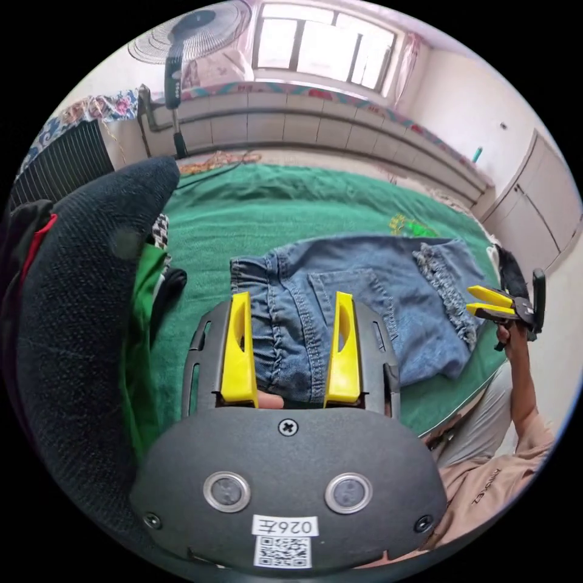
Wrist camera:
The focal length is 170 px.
foreground pick, the spot at (251, 245) vs the spot at (328, 181) - The spot at (251, 245)
closer to viewer the spot at (209, 207) vs the spot at (179, 324) - The spot at (179, 324)
farther from lens, the spot at (330, 178) or the spot at (290, 204) - The spot at (330, 178)
estimated depth of the spot at (217, 243) - 42 centimetres
real distance the spot at (251, 245) to the spot at (330, 178) - 49 centimetres
Euclidean the spot at (290, 204)–the spot at (217, 243) - 28 centimetres
